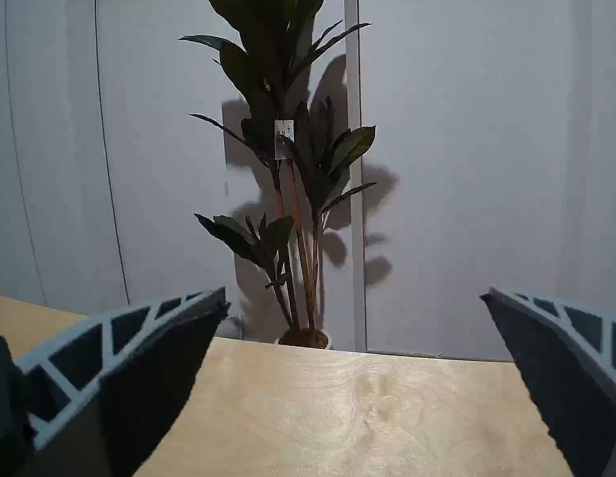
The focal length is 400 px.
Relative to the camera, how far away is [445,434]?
1.282ft

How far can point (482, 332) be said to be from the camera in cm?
161.5

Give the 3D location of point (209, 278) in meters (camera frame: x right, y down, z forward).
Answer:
(-0.477, 0.199, 1.978)

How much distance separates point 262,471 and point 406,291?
1.372m

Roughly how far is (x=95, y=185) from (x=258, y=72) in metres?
1.207

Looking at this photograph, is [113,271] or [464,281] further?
[113,271]

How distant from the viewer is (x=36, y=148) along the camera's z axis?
73.56 inches

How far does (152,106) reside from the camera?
1785mm

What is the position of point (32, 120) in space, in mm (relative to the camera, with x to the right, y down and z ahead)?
(-1354, -537, 1830)

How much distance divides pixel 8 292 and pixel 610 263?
9.748 feet

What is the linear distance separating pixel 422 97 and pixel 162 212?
52.23 inches

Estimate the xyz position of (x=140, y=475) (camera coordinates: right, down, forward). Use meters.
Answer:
(-0.163, 0.229, 0.378)

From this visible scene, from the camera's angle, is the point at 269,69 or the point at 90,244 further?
the point at 90,244

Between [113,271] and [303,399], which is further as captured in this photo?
[113,271]

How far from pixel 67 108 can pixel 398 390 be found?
75.04 inches

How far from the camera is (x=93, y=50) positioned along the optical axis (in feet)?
5.826

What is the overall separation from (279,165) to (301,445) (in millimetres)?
1033

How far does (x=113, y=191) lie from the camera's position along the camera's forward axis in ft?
6.624

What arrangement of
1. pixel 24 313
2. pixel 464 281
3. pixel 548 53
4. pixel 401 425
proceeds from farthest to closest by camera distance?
pixel 464 281 → pixel 548 53 → pixel 24 313 → pixel 401 425

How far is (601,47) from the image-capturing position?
0.983 m

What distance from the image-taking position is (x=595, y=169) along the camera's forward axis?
43.49 inches

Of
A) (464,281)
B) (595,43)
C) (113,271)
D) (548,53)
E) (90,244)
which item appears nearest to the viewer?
(595,43)

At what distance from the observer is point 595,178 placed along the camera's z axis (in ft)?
3.654
